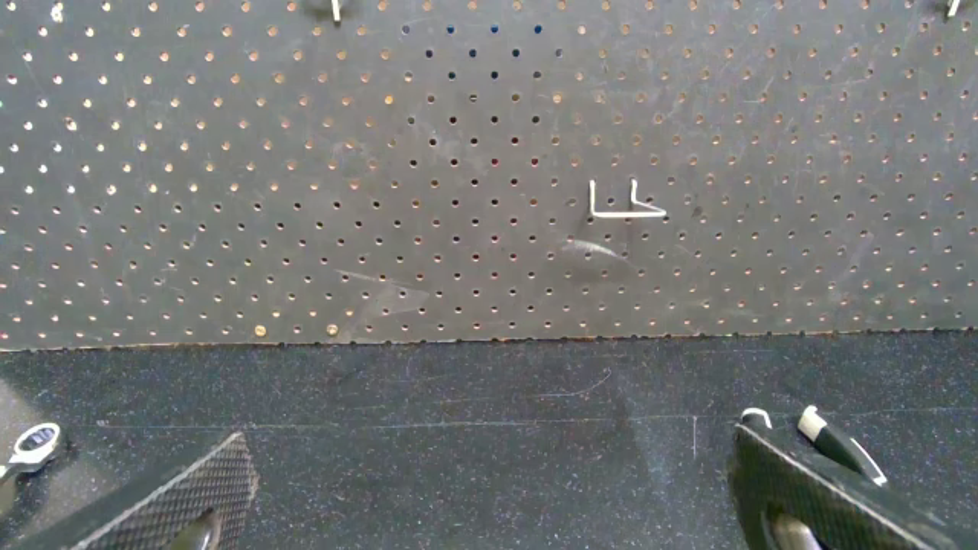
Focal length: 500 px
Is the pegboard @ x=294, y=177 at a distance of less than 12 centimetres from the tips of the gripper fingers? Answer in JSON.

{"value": false}

